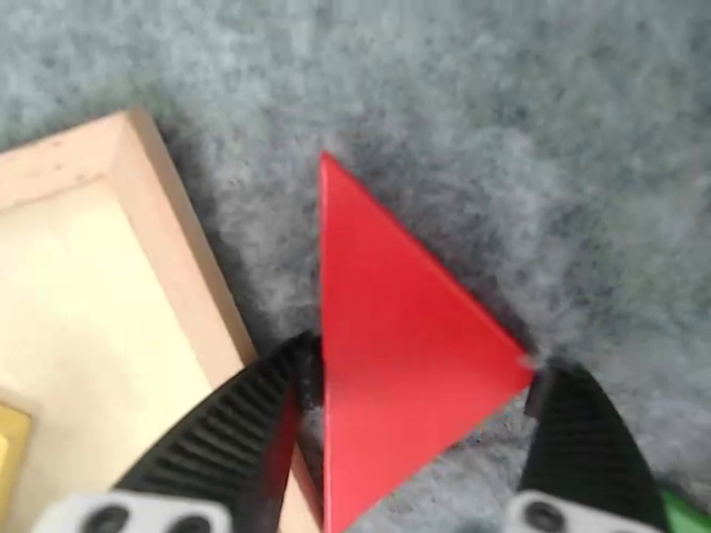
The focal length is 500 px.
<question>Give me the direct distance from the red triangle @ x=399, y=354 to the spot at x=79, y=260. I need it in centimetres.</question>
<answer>7.6 centimetres</answer>
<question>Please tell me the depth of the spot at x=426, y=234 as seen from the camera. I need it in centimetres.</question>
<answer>10.7 centimetres</answer>
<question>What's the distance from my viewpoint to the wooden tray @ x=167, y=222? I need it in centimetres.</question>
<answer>9.7 centimetres</answer>
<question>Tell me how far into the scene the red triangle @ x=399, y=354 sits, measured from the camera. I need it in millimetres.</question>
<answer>110 millimetres</answer>
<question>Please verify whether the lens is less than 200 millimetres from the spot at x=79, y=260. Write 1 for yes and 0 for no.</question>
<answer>1</answer>
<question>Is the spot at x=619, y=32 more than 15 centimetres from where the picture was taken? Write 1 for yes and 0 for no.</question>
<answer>0</answer>
